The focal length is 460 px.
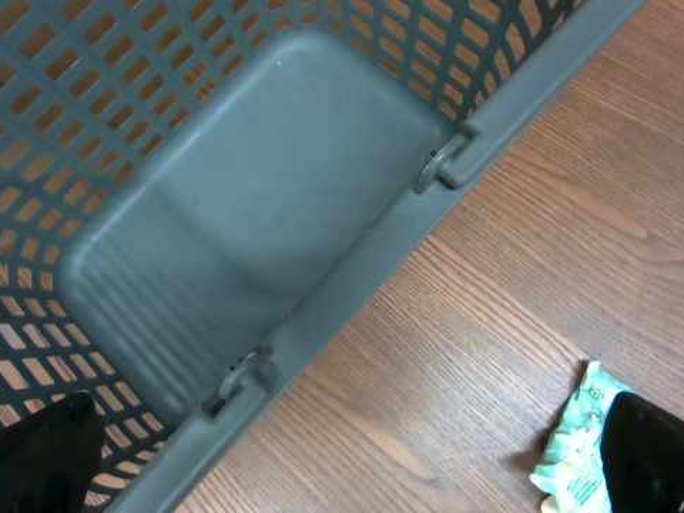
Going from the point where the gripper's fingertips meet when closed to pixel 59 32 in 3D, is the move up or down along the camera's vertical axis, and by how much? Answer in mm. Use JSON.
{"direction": "up", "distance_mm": 183}

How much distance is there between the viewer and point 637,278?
16.00 inches

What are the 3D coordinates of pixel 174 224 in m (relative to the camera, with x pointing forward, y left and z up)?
(0.434, 0.159, 0.030)

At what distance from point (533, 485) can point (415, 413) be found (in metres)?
0.109

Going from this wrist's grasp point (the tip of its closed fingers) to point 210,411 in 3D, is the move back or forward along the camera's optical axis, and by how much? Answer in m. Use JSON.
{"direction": "forward", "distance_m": 0.049}

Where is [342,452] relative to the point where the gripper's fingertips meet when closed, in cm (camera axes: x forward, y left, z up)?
(30.4, -0.4, -13.6)

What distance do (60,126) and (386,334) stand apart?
314mm

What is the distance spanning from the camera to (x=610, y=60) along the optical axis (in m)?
0.452

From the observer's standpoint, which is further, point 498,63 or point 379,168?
point 379,168

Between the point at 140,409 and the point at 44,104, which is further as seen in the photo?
the point at 140,409

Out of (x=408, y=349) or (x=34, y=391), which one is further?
(x=408, y=349)

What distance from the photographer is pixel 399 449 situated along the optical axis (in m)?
0.395

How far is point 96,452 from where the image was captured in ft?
0.283

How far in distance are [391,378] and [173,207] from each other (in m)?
0.257

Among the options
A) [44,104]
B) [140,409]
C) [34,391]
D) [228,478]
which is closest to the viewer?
[34,391]

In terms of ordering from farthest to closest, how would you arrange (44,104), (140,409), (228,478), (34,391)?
(228,478), (140,409), (44,104), (34,391)

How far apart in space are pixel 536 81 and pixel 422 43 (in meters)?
0.247

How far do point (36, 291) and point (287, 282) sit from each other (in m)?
0.216

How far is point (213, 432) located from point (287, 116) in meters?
0.359

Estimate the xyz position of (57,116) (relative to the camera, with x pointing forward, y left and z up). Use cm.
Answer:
(33.8, 21.3, 10.5)

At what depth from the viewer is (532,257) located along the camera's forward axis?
0.419 m

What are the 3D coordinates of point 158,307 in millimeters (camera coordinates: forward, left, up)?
(419, 168, -46)

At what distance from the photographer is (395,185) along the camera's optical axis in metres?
0.424

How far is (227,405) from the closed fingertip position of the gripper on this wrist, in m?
0.061

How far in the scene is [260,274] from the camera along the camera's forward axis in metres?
0.419

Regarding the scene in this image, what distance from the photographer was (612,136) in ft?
1.431

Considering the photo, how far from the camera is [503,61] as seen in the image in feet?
1.057
